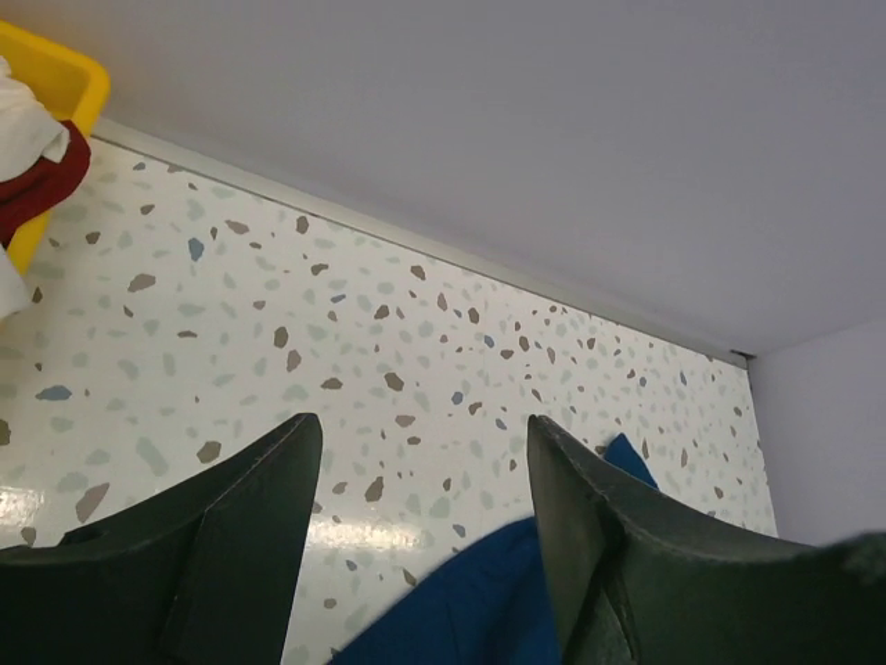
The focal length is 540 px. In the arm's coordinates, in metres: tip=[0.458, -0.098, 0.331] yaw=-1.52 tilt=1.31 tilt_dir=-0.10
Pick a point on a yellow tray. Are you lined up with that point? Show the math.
Yellow tray: pixel (69, 82)
Where the gripper would land, going straight down: (221, 522)
Offset right in the image ≈ -0.167 m
Offset up in the image ≈ 0.301 m
Image right, in the arm's axes = (cos(yaw), sin(yaw)) = (cos(-1.52), sin(-1.52)) = (0.051, -0.999)
Image up, in the arm's axes = (-sin(yaw), cos(yaw)) = (0.999, 0.051)
Move = offset right * image right + offset up * image up = -0.167 * (0.051, -0.999) + 0.301 * (0.999, 0.051) = (0.292, 0.182) m
Target = tip + move = (0.458, -0.098) + (0.292, 0.182) = (0.750, 0.084) m
Length of the move = sqrt(0.292^2 + 0.182^2) = 0.344 m
Lined up (within 0.02 m)? 0.344 >= 0.02, so no
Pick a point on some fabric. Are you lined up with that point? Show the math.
Fabric: pixel (32, 135)
Where the gripper would land, going straight down: (221, 522)
Offset right in the image ≈ -0.169 m
Offset up in the image ≈ 0.230 m
Image right, in the arm's axes = (cos(yaw), sin(yaw)) = (cos(-1.52), sin(-1.52)) = (0.051, -0.999)
Image up, in the arm's axes = (-sin(yaw), cos(yaw)) = (0.999, 0.051)
Move = offset right * image right + offset up * image up = -0.169 * (0.051, -0.999) + 0.230 * (0.999, 0.051) = (0.221, 0.181) m
Target = tip + move = (0.458, -0.098) + (0.221, 0.181) = (0.679, 0.083) m
Length of the move = sqrt(0.221^2 + 0.181^2) = 0.286 m
Lined up (within 0.02 m)? 0.286 >= 0.02, so no
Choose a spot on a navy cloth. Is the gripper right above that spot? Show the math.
Navy cloth: pixel (481, 610)
Where the gripper would land, going straight down: (221, 522)
Offset right in the image ≈ 0.230 m
Offset up in the image ≈ -0.064 m
Image right, in the arm's axes = (cos(yaw), sin(yaw)) = (cos(-1.52), sin(-1.52)) = (0.051, -0.999)
Image up, in the arm's axes = (-sin(yaw), cos(yaw)) = (0.999, 0.051)
Move = offset right * image right + offset up * image up = 0.230 * (0.051, -0.999) + (-0.064) * (0.999, 0.051) = (-0.052, -0.233) m
Target = tip + move = (0.458, -0.098) + (-0.052, -0.233) = (0.406, -0.331) m
Length of the move = sqrt((-0.052)^2 + (-0.233)^2) = 0.239 m
Lined up (within 0.02 m)? 0.239 >= 0.02, so no
